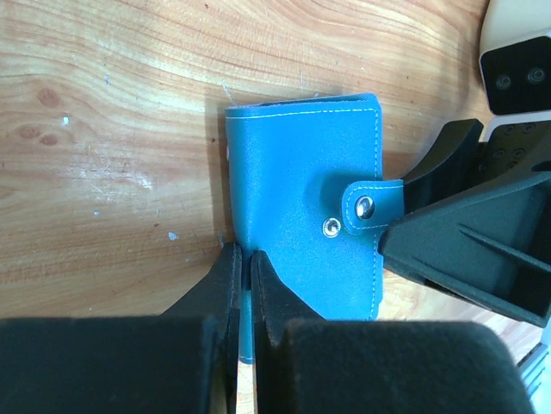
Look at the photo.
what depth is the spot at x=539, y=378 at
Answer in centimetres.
62.4cm or so.

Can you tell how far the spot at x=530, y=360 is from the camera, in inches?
Looks like 23.7in.

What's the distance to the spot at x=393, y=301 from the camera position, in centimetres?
I'd estimate 25.5cm.

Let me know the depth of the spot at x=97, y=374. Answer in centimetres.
It's 3.0cm away.

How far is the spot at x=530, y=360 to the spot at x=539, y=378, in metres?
It's about 0.051m.

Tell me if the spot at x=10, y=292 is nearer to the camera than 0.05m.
No.

